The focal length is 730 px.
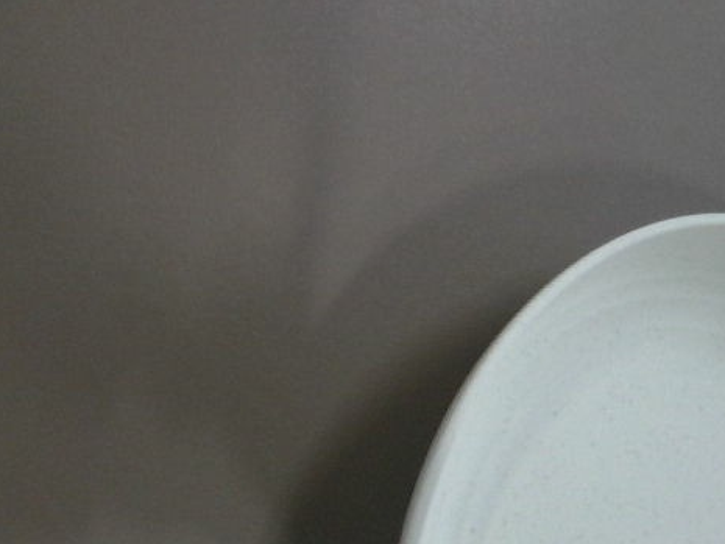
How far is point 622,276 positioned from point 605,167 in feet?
0.12

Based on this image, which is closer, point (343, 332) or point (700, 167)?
point (343, 332)

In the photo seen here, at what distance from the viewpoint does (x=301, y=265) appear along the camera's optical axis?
0.18m

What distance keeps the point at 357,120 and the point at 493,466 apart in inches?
3.77

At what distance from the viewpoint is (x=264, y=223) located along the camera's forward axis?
0.18m

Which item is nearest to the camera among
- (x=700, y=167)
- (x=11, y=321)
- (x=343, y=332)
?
(x=11, y=321)

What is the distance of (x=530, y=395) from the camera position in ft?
0.63

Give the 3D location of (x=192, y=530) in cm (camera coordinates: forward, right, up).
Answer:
(17.3, -4.1, -6.2)

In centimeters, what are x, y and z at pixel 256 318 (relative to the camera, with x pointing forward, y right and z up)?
(17.9, -2.6, -1.2)

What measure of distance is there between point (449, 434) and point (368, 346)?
3.0cm

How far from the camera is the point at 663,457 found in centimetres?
21.0

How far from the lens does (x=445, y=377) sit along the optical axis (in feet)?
0.64

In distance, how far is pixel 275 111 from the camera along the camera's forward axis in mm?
181

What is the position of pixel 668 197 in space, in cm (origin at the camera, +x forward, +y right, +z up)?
(21.8, 9.1, 2.2)

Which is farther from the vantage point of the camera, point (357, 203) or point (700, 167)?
point (700, 167)

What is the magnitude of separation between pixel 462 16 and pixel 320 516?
137 millimetres

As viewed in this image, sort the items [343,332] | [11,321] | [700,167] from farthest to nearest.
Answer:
[700,167], [343,332], [11,321]

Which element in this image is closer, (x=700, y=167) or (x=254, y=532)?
(x=254, y=532)

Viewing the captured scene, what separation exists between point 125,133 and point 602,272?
0.411 feet

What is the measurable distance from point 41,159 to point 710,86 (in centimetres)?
19.1

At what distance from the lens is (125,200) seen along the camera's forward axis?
0.17 m

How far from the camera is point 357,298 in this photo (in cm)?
18.7

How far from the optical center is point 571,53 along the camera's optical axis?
20.9 centimetres
